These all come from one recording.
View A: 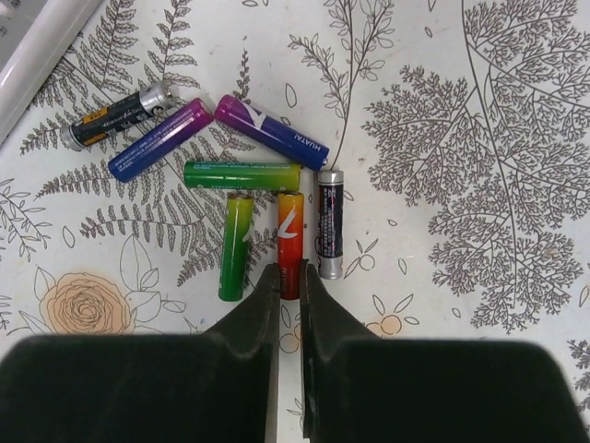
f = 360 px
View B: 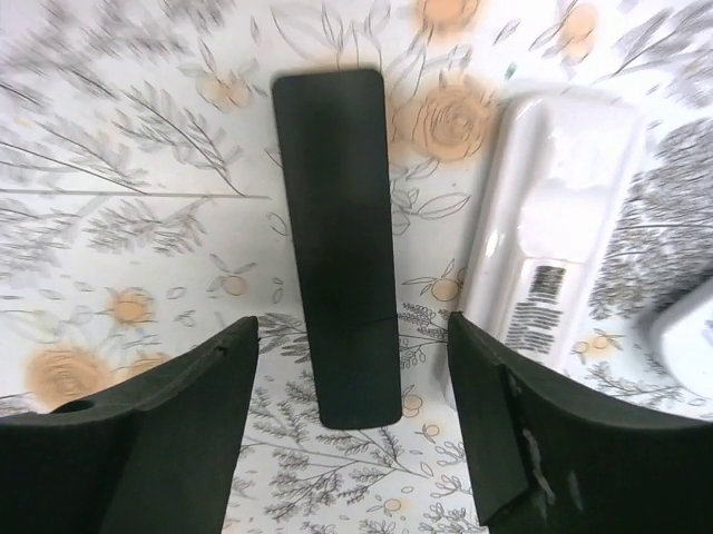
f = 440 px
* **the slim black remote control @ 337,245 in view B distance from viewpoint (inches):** 6.8
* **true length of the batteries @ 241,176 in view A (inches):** 1.7
